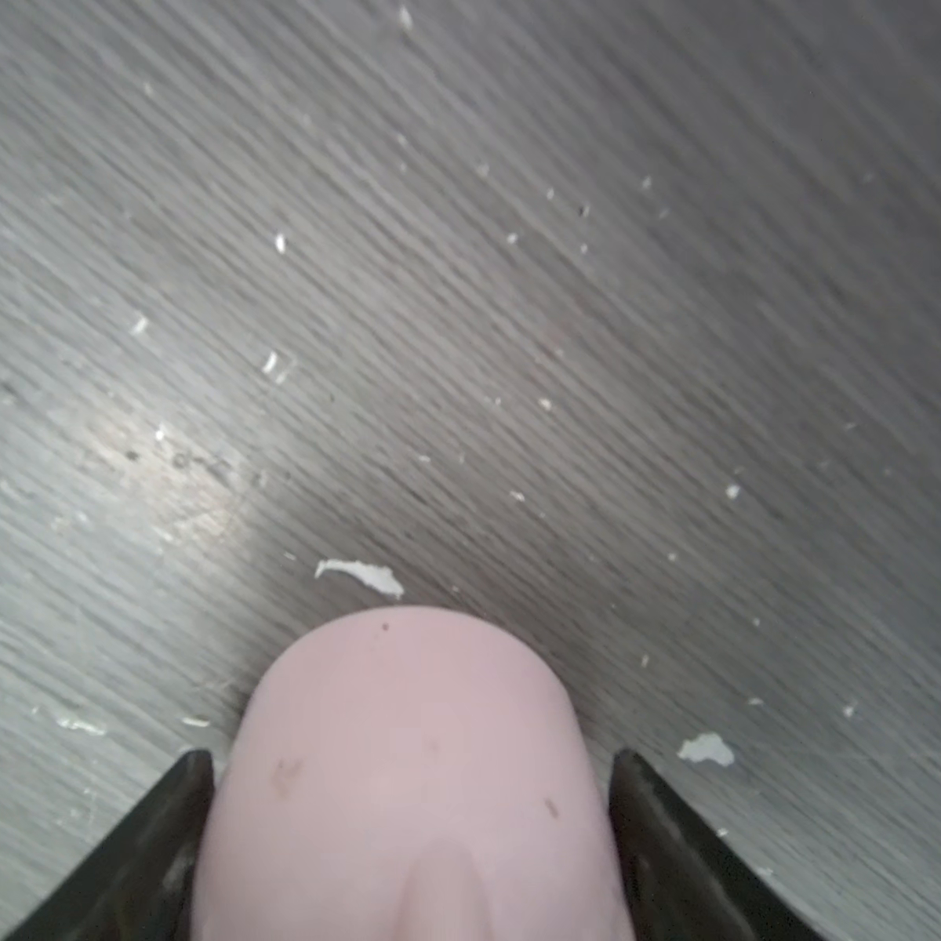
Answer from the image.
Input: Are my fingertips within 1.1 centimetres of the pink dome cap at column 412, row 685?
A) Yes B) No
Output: B
